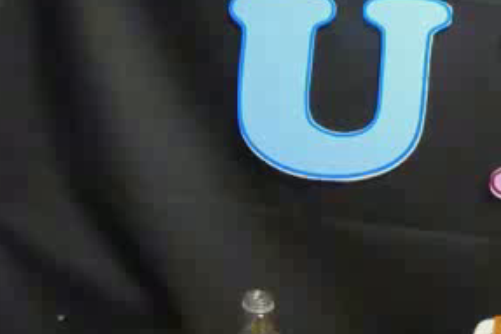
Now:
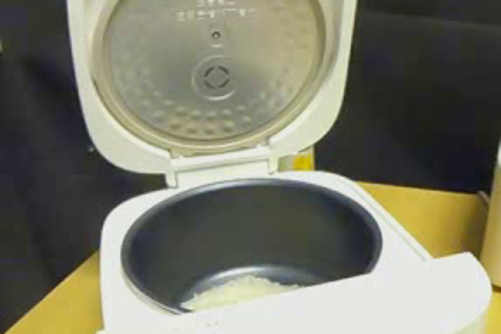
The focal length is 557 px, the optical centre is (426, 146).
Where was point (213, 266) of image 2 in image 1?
out of view
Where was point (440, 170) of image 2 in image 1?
out of view
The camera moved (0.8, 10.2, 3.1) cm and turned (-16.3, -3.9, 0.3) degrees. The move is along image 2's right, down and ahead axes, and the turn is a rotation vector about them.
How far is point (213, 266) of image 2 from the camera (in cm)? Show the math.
In image 1: out of view, so can't triangulate
Estimated depth: about 48.5 cm
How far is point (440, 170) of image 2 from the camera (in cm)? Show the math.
In image 1: out of view, so can't triangulate
Estimated depth: about 83.7 cm
